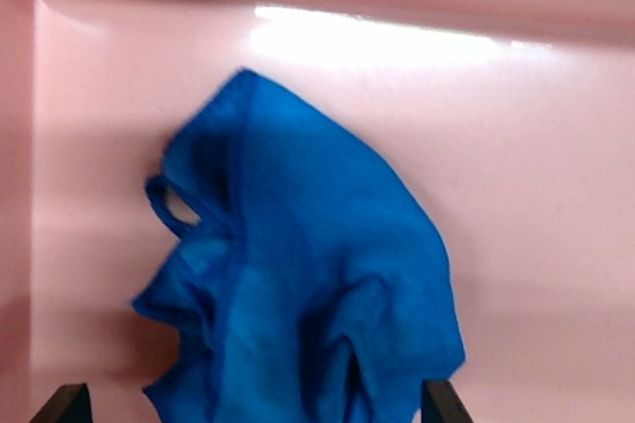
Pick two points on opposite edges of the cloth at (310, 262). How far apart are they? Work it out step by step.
Physical size ≈ 14.2 cm
Edge pixels: (159, 415), (397, 176)
Size in pixels = √((397 - 159)² + (415 - 176)²) = 337 px
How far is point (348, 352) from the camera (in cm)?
20.7
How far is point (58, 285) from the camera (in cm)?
24.3
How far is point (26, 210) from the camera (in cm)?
23.4
